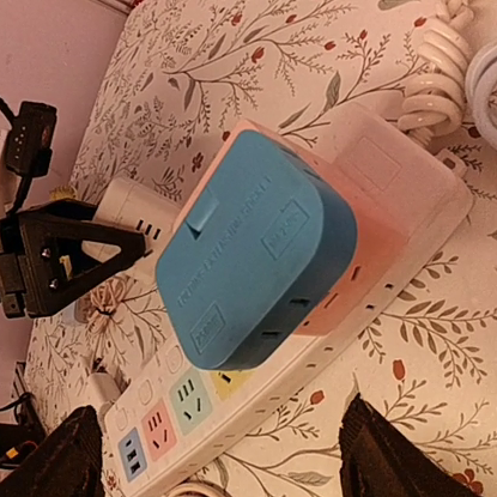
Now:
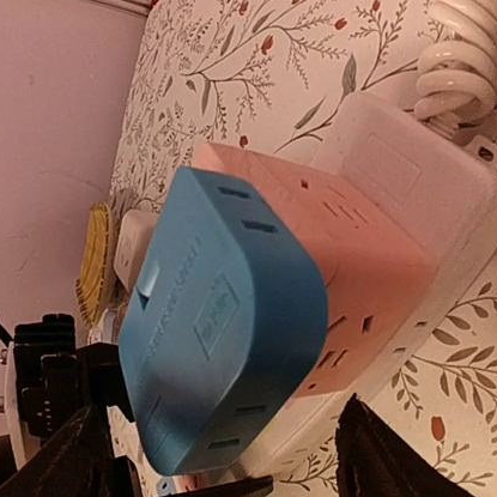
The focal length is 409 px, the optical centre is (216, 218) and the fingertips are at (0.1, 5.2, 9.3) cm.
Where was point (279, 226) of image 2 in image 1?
[321, 178]
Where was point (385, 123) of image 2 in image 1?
[375, 129]
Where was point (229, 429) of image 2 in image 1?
[278, 320]
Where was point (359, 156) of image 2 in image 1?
[351, 151]
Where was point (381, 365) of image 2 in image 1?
[354, 319]
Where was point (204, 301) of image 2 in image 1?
[272, 220]
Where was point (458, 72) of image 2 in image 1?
[436, 97]
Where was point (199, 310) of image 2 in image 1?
[267, 227]
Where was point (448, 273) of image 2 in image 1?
[415, 245]
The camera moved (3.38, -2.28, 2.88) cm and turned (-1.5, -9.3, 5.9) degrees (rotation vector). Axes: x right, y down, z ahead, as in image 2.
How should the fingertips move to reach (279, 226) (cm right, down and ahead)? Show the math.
In image 1: (321, 178)
Lens distortion: small
Without the rotation = (321, 178) rotated by (1.5, 9.3, -5.9) degrees = (390, 150)
Parallax in x = 390 - 279 = 111 px
Pixels from centre = 390 - 216 = 174 px
Depth = (focal length * move right - pixels from centre * move ahead) / parallax = (409 * 3.38 - 174 * 2.88) / 111 = (1382.42 - 501.12) / 111 = 881.3 / 111 = 7.9 cm
Right of the camera = (x - centre x) * depth / focal length = (279 - 216) * 7.9 / 409 = 1.2 cm
Down from the camera = (y - centre y) * depth / focal length = (226 - 218) * 7.9 / 409 = 0.2 cm
Offset = (right, down, depth) - fingertips = (1.2, 0.2, 7.9) - (0.1, 5.2, 9.3) = (1.1, -5.0, -1.4) cm
Is that point where the fingertips would close? no
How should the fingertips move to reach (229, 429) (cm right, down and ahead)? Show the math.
In image 1: (278, 320)
Lens distortion: too large to triangulate
Depth by eye ≈ 7.6 cm
Right of the camera ≈ 0.3 cm
Down from the camera ≈ 4.3 cm
Offset = (right, down, depth) - fingertips = (0.3, 4.3, 7.6) - (0.1, 5.2, 9.3) = (0.2, -0.9, -1.7) cm
Is that point where the fingertips would close? maybe
